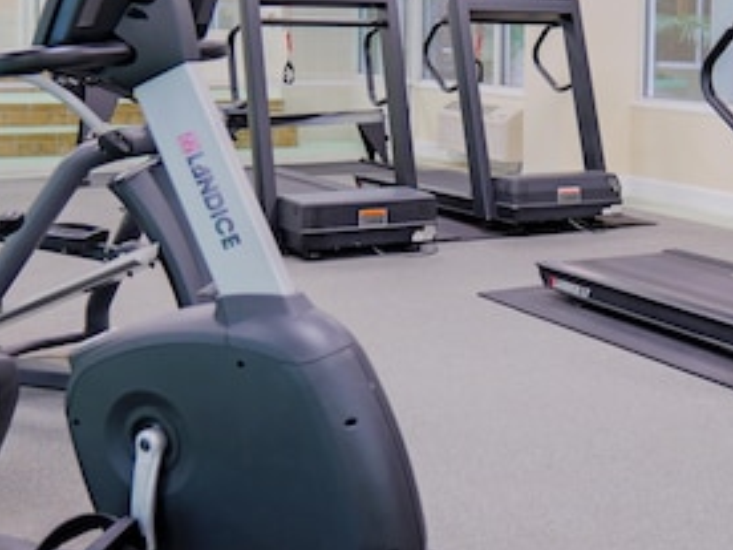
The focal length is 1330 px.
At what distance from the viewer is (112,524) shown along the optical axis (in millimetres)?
2316

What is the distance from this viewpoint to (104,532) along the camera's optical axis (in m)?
2.30

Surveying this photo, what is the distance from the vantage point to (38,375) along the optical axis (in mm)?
4019

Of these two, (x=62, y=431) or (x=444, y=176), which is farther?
(x=444, y=176)

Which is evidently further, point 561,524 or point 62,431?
point 62,431

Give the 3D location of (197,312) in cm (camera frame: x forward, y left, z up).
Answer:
(226, 29, -6)

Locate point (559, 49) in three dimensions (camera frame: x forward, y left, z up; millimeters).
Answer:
(9632, -1395, 1635)

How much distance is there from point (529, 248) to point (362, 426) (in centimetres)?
491

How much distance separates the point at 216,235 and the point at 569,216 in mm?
5347

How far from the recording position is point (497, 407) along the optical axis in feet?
13.3

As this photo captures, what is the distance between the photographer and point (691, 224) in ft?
25.5

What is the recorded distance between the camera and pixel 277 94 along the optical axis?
1294 cm

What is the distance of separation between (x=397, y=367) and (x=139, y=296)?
5.23 feet

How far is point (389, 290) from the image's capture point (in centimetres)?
585

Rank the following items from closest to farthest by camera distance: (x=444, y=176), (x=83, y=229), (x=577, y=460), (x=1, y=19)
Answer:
(x=577, y=460), (x=83, y=229), (x=444, y=176), (x=1, y=19)

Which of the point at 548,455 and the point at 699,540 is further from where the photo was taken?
the point at 548,455

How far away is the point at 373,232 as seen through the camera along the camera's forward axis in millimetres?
6656

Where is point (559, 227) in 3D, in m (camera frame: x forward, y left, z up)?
(7.51, -1.09, 0.27)

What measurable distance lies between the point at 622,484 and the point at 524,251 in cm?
355

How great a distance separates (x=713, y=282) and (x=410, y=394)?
1.51 m

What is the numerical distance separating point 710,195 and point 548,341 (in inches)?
156

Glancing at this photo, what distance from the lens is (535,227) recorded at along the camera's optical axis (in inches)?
293

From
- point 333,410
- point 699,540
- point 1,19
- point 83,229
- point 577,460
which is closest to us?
point 333,410
